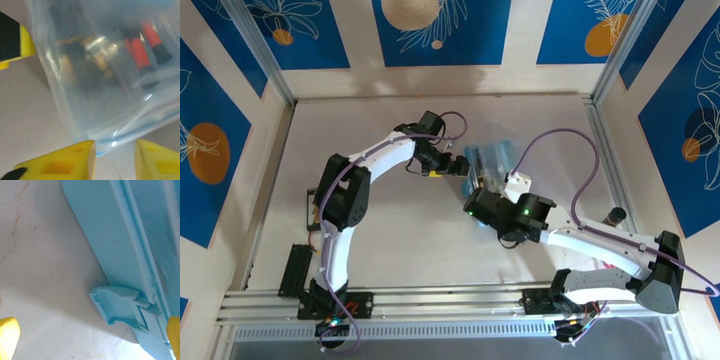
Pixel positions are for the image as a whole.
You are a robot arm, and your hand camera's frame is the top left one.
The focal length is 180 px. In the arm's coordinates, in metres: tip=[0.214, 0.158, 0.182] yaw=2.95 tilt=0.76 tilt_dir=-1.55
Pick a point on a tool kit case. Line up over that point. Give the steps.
Tool kit case: pixel (127, 81)
Spot straight below the gripper: (139, 141)
Offset right in the image ≈ -0.013 m
Offset up in the image ≈ 0.087 m
Image right, in the arm's axes = (cos(yaw), sin(yaw)) = (cos(2.95), sin(2.95)) = (-0.982, 0.190)
Image up, in the arm's axes = (-sin(yaw), cos(yaw)) = (-0.190, -0.982)
Move = offset right × image right + offset up × image up = -0.013 × (-0.982, 0.190) + 0.087 × (-0.190, -0.982) = (-0.004, -0.088) m
Goal = tip + move = (0.214, 0.158) + (-0.004, -0.088) = (0.210, 0.070) m
Length of the move = √((-0.004)² + (-0.088)²) = 0.088 m
Lined up to begin with (within 0.02 m)? 0.088 ≥ 0.02, so no
